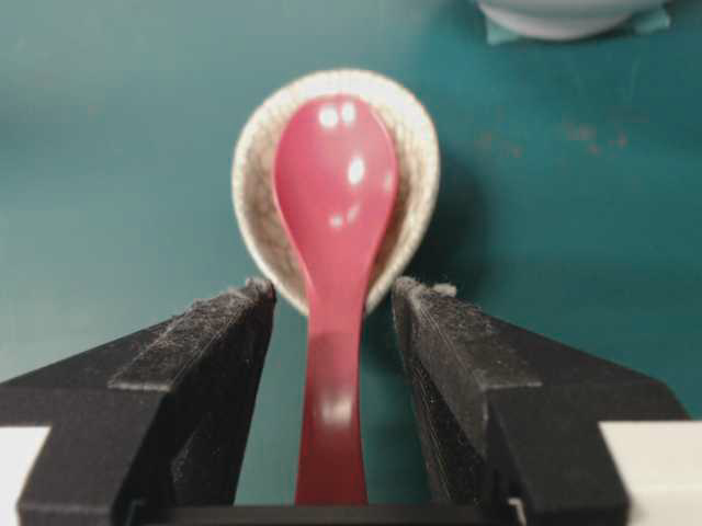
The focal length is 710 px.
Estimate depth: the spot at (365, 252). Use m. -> Looks like 0.198 metres.
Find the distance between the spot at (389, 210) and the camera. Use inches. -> The spot at (389, 210) sits about 8.2 inches away.
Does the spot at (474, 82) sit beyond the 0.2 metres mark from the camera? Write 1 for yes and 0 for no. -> 1
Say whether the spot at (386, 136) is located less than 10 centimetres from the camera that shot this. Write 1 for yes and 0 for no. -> 0
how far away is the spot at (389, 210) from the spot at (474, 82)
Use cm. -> 7.9 centimetres
